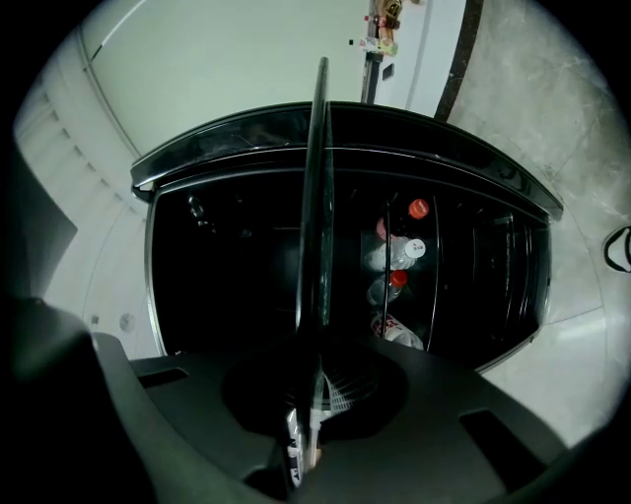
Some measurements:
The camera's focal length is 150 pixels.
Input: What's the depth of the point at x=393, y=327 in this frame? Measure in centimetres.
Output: 26.2 centimetres.
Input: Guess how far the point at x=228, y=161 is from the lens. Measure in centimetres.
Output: 17.5 centimetres.
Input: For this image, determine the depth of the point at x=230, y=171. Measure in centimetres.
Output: 18.5 centimetres.
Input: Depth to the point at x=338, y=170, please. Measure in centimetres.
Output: 18.5 centimetres.
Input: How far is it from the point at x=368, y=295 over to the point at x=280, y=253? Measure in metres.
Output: 0.308 metres.
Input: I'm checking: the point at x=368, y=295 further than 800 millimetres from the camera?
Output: No.
